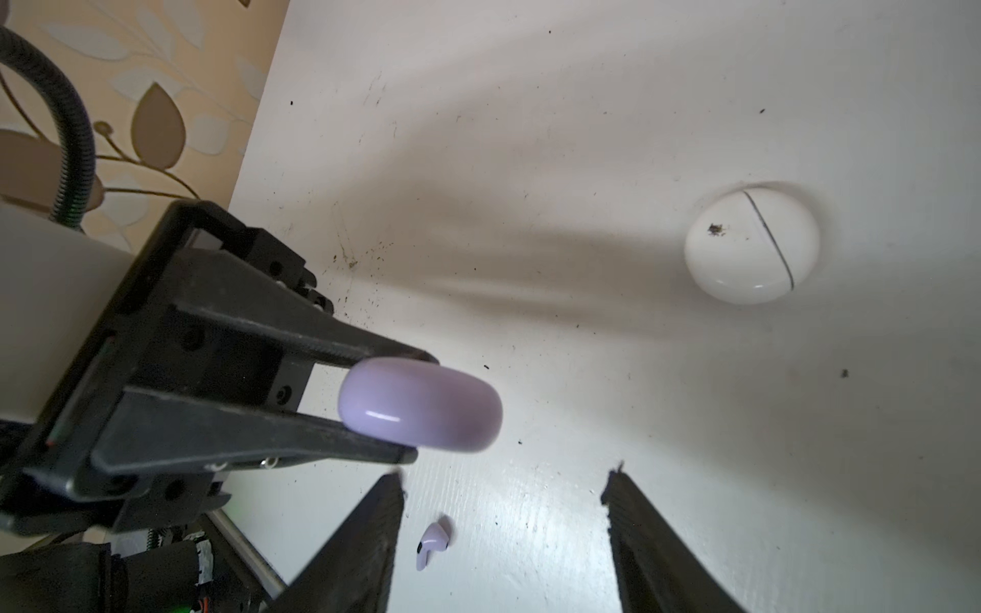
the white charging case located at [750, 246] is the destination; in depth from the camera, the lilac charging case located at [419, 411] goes farther
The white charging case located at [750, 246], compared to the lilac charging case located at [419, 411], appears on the right side in the image.
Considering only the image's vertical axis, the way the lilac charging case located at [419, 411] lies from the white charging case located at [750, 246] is down.
